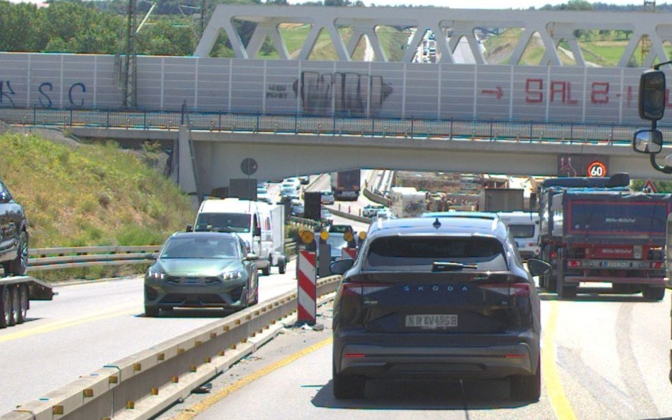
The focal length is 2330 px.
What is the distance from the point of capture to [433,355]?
19.0 meters

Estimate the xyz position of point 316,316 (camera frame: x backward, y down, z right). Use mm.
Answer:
(-34498, 1565, -291)

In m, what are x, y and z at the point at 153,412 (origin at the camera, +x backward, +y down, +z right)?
(-16.95, 1.46, -1.32)

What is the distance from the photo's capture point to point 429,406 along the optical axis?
65.2ft

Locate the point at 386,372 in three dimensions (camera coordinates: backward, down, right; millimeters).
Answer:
(-19035, 1321, 410)

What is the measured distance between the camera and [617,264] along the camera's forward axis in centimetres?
5272

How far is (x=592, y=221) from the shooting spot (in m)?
51.7

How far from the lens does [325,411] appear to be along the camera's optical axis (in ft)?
63.4

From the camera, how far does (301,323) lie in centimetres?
3426

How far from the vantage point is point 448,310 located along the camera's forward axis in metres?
19.0

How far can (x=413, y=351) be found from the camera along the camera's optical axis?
19.1 meters

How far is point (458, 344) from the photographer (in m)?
19.0
